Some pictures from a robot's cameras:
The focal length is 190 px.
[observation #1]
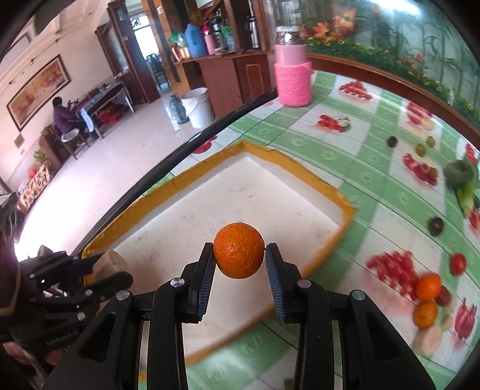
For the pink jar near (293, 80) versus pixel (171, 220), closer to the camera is pixel (171, 220).
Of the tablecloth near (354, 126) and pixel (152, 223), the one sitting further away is the tablecloth near (354, 126).
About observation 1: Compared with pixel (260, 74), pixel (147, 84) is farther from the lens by 1599 mm.
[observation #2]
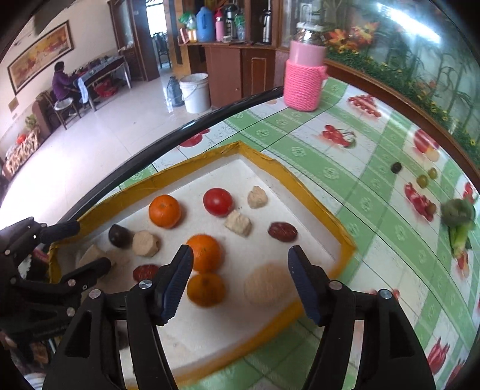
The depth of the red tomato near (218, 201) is 183 mm.
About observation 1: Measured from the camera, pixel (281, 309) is 66 mm away.
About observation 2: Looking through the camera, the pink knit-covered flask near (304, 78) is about 267 mm away.
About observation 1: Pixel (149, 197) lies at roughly 219 mm from the camera.
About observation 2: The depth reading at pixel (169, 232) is 189 mm.
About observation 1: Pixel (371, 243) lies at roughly 165 mm from the camera.
